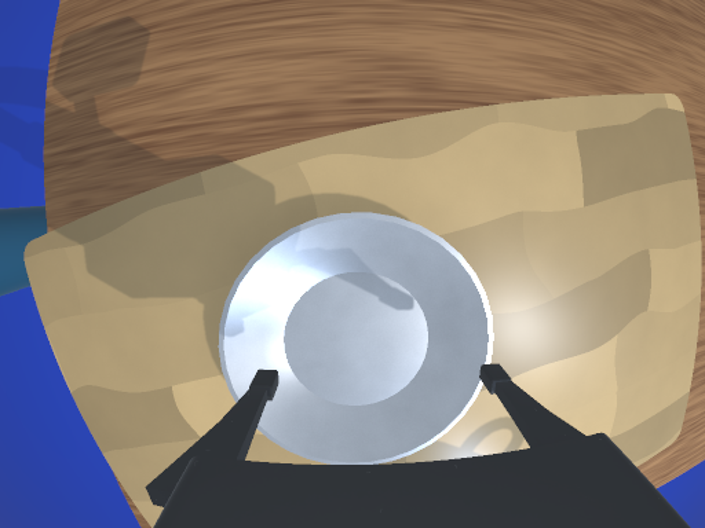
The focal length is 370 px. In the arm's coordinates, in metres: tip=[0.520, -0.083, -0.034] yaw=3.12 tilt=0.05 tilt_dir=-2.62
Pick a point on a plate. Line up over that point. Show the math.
Plate: pixel (358, 337)
Going straight down, the gripper lands at: (371, 338)
Offset right in the picture ≈ -0.007 m
Offset up in the picture ≈ 0.001 m
Picture right, in the arm's axes = (cos(yaw), sin(yaw)) = (cos(3.12), sin(3.12)) = (-1.000, 0.022)
Picture up, in the arm's axes = (-sin(yaw), cos(yaw)) = (-0.022, -1.000)
Move = offset right × picture right + offset up × picture up = -0.007 × (-1.000, 0.022) + 0.001 × (-0.022, -1.000) = (0.007, -0.001) m
New position = tip + move = (0.520, -0.083) + (0.007, -0.001) = (0.527, -0.084) m
Length of the move = √(0.007² + (-0.001)²) = 0.007 m
Lined up already (within 0.02 m)? 0.007 < 0.02, so yes
